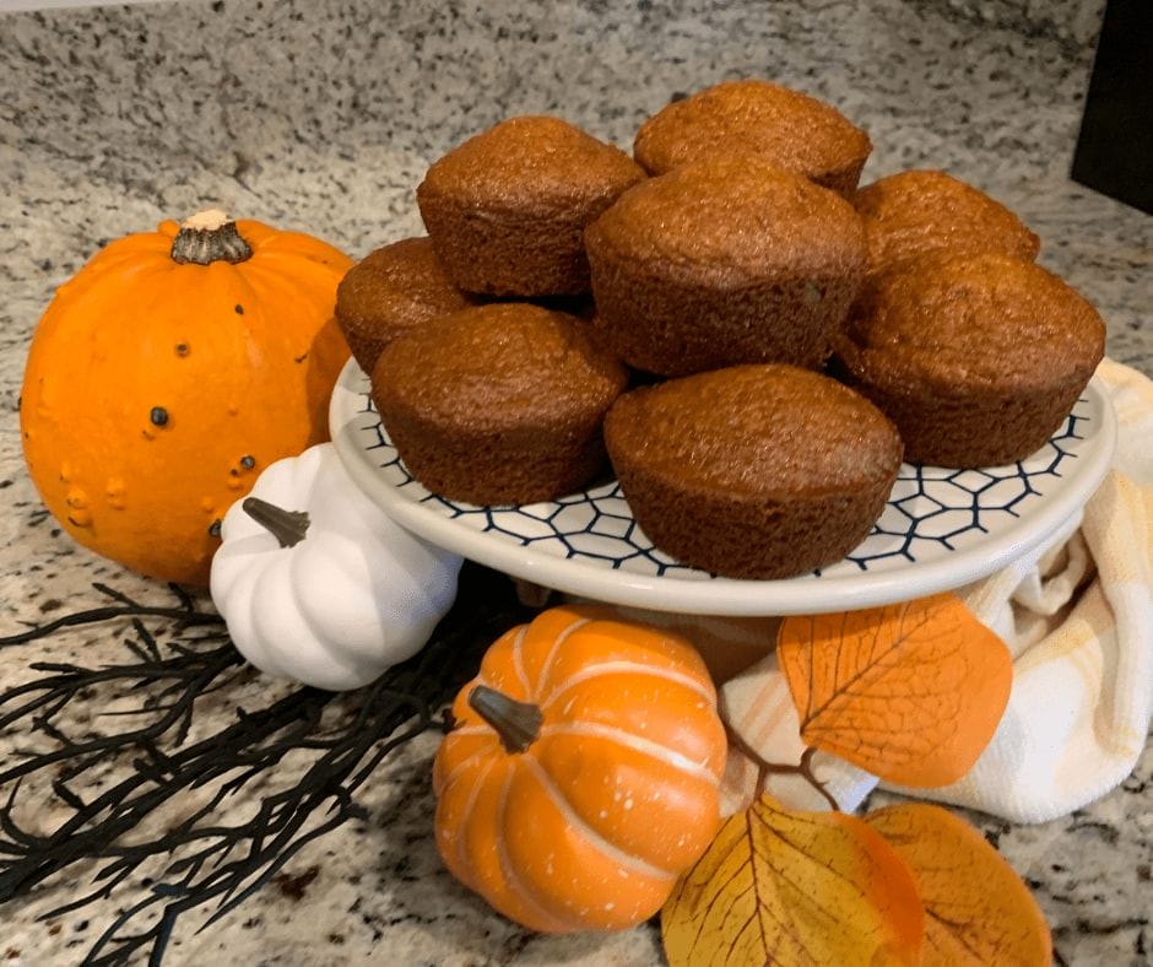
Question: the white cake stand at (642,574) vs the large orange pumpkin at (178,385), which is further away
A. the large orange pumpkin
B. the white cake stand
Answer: A

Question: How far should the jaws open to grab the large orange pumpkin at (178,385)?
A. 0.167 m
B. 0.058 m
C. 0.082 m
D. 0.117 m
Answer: D

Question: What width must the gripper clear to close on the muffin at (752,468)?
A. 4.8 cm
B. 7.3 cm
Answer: B

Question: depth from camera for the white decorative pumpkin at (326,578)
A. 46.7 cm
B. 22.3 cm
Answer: A

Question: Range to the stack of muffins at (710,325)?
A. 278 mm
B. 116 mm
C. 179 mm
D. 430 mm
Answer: D

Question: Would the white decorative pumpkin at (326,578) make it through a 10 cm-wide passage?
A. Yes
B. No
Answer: A

